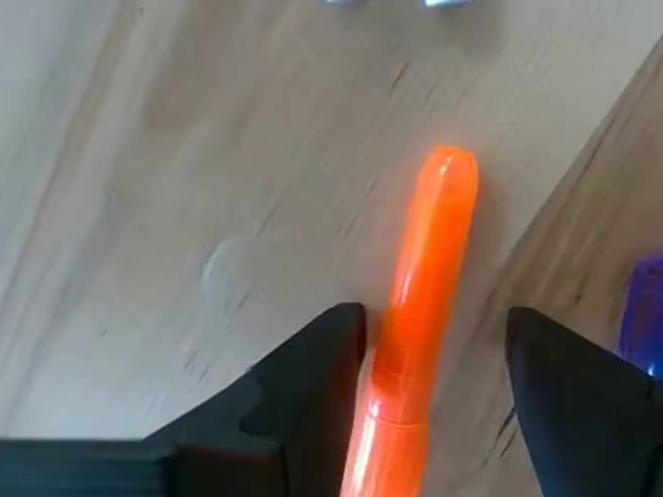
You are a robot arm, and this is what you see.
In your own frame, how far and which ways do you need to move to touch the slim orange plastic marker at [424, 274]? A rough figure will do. Looks like 5 mm left, 18 mm up and 10 mm back.
